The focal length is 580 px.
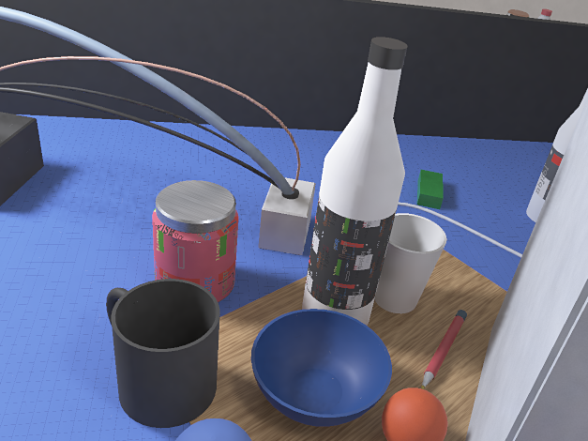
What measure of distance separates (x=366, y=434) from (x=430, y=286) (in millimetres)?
236

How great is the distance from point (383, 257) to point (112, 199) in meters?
0.391

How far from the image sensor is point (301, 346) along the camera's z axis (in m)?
0.572

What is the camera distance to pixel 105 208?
29.88 inches

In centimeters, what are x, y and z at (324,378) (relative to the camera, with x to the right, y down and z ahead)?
(2.9, 15.2, 55.6)

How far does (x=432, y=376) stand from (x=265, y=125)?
0.574 m

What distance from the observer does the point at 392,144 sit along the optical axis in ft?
1.653

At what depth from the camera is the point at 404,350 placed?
60.2 centimetres

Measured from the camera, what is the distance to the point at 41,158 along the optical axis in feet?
2.670

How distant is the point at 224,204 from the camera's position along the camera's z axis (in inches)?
23.29

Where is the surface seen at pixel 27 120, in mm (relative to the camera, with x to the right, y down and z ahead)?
(-341, -128, 773)

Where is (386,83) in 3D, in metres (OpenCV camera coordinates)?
(0.077, -0.113, 0.475)

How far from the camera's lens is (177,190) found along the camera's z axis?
0.604 metres

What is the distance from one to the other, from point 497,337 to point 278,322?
0.698 ft

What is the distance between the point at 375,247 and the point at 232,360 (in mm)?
178

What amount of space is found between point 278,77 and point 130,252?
0.415 meters

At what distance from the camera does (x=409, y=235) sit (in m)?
0.655

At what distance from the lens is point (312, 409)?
525 millimetres
